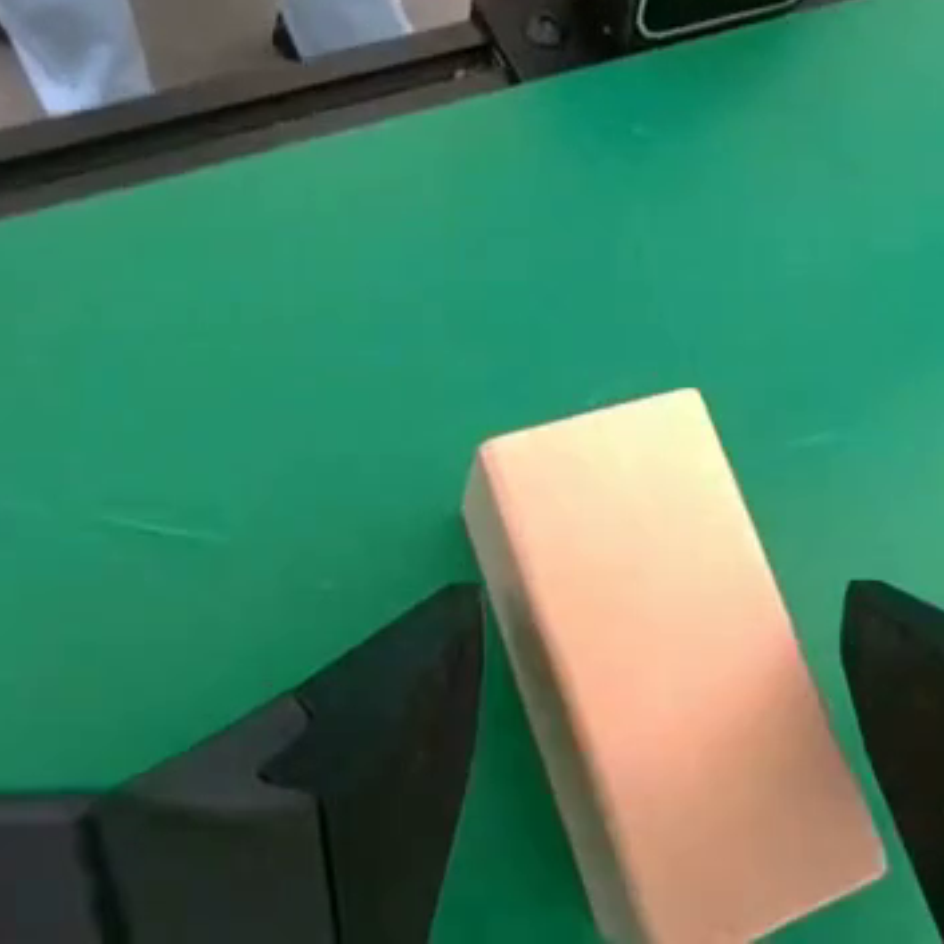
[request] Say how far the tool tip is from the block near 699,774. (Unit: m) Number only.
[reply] 0.021
